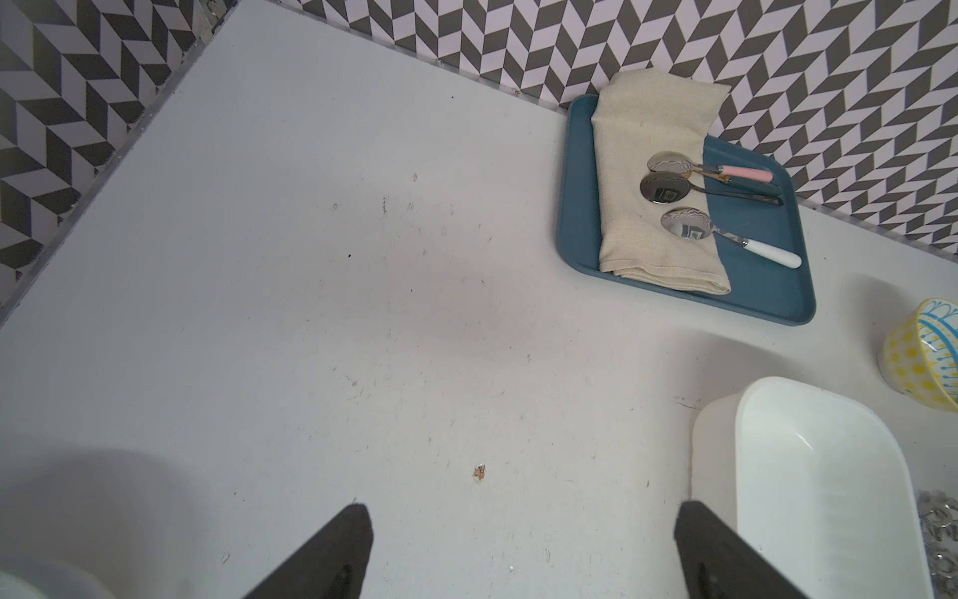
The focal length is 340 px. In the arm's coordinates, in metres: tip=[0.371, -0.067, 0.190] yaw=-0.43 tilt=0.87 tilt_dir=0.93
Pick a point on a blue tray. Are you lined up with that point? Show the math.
Blue tray: at (773, 294)
Spot straight below the gripper: (439, 469)
Gap right in the image: about 0.372 m
Gap up in the image: about 0.168 m
Image right, in the arm's axes = (cos(yaw), sin(yaw)) = (cos(-0.43), sin(-0.43)) = (0.909, -0.417)
Image up, in the arm's axes = (-sin(yaw), cos(yaw)) = (0.417, 0.909)
Move = gap right * image right + gap up * image up = 0.372 * (0.909, -0.417) + 0.168 * (0.417, 0.909) = (0.408, -0.002) m
Goal = tip + move = (0.371, -0.067) + (0.408, -0.002) = (0.779, -0.069) m
Distance to move = sqrt(0.408^2 + (-0.002)^2) = 0.408 m
Lined up (within 0.02 m)? 0.408 >= 0.02, so no
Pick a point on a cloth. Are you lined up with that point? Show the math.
Cloth: at (656, 111)
Spot straight below the gripper: (439, 469)
Gap right in the image: about 0.225 m
Gap up in the image: about 0.353 m
Image right, in the arm's axes = (cos(yaw), sin(yaw)) = (cos(-0.43), sin(-0.43)) = (0.909, -0.417)
Image up, in the arm's axes = (-sin(yaw), cos(yaw)) = (0.417, 0.909)
Move = gap right * image right + gap up * image up = 0.225 * (0.909, -0.417) + 0.353 * (0.417, 0.909) = (0.352, 0.227) m
Goal = tip + move = (0.371, -0.067) + (0.352, 0.227) = (0.723, 0.160) m
Distance to move = sqrt(0.352^2 + 0.227^2) = 0.419 m
Lined up (within 0.02 m)? 0.419 >= 0.02, so no
